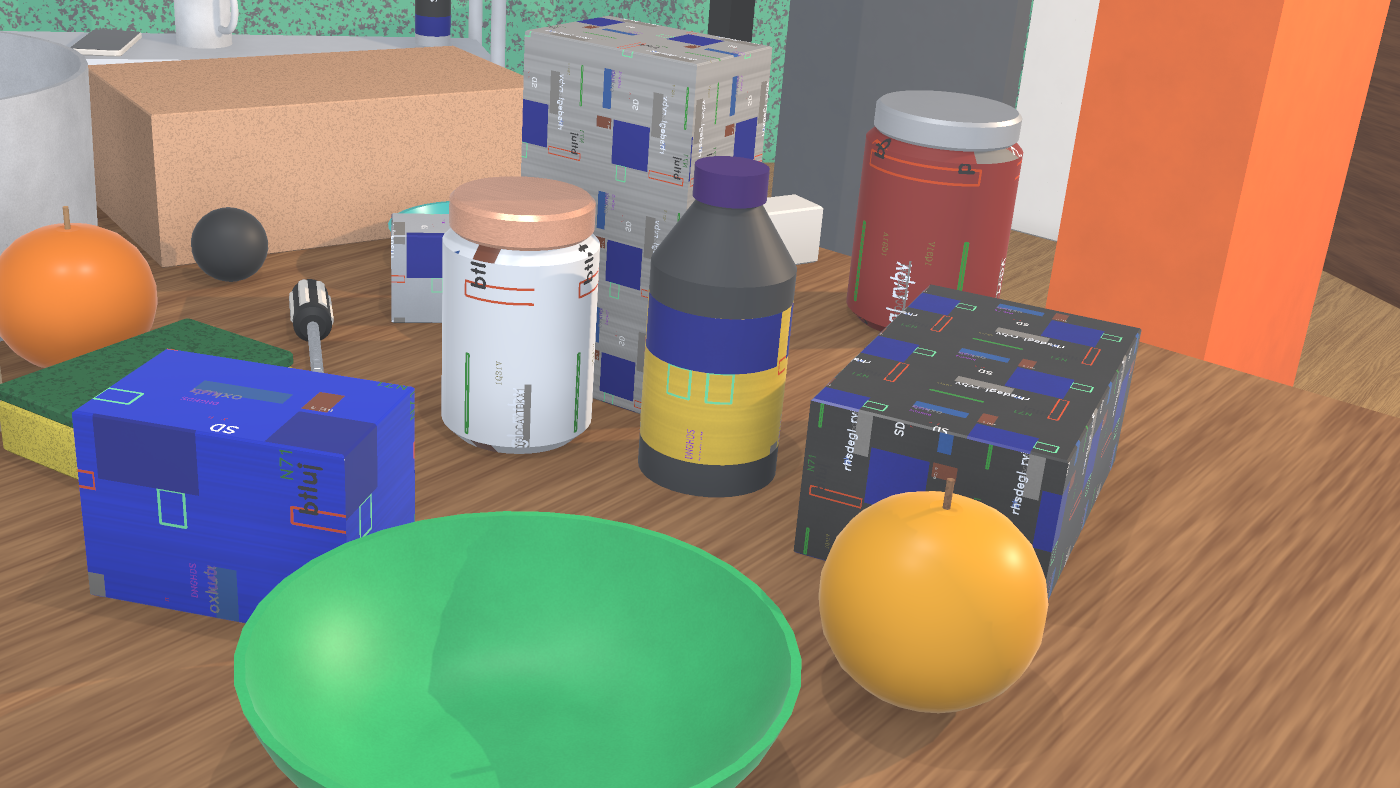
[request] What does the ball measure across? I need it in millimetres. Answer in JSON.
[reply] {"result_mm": 39}
